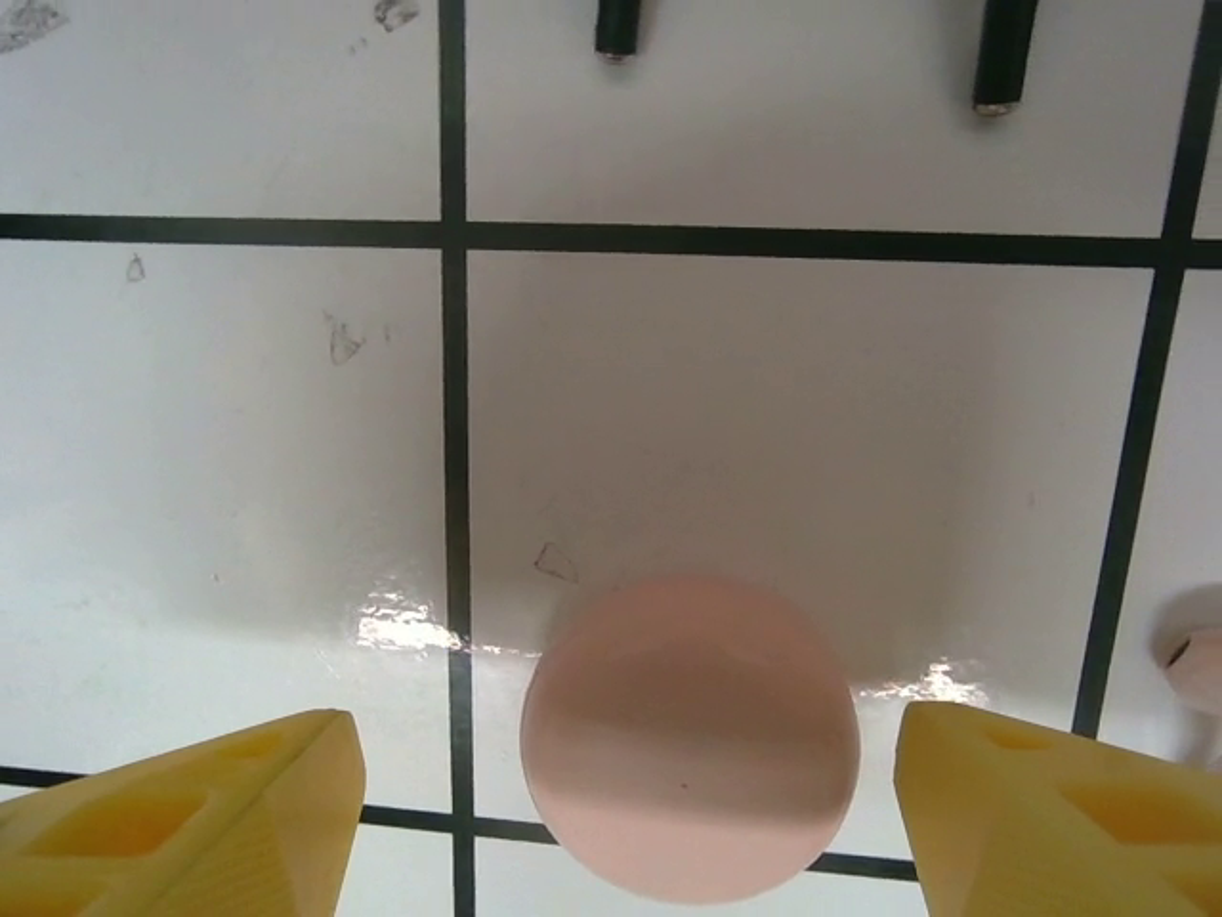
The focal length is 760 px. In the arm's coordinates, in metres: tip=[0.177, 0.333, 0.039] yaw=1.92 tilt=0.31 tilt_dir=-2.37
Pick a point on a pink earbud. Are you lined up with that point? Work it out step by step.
Pink earbud: pixel (1194, 650)
Where the gripper would land: (639, 690)
Error right in the image ≈ 0.081 m
Error up in the image ≈ 0.003 m
Image right, in the arm's axes = (cos(yaw), sin(yaw)) = (cos(1.92), sin(1.92)) = (-0.342, 0.940)
Image up, in the arm's axes = (-sin(yaw), cos(yaw)) = (-0.940, -0.342)
Move = error right × image right + error up × image up = 0.081 × (-0.342, 0.940) + 0.003 × (-0.940, -0.342) = (-0.031, 0.075) m
New position = tip + move = (0.177, 0.333) + (-0.031, 0.075) = (0.146, 0.408) m
Distance to move = √((-0.031)² + 0.075²) = 0.081 m
Lined up (within 0.02 m)? 0.081 ≥ 0.02, so no
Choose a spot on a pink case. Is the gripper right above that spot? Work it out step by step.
Pink case: pixel (688, 736)
Where the gripper would land: (639, 690)
Error right in the image ≈ 0.006 m
Error up in the image ≈ -0.006 m
Image right, in the arm's axes = (cos(yaw), sin(yaw)) = (cos(1.92), sin(1.92)) = (-0.342, 0.940)
Image up, in the arm's axes = (-sin(yaw), cos(yaw)) = (-0.940, -0.342)
Move = error right × image right + error up × image up = 0.006 × (-0.342, 0.940) + (-0.006) × (-0.940, -0.342) = (0.004, 0.008) m
New position = tip + move = (0.177, 0.333) + (0.004, 0.008) = (0.181, 0.341) m
Distance to move = √(0.004² + 0.008²) = 0.009 m
Lined up (within 0.02 m)? 0.009 < 0.02, so yes
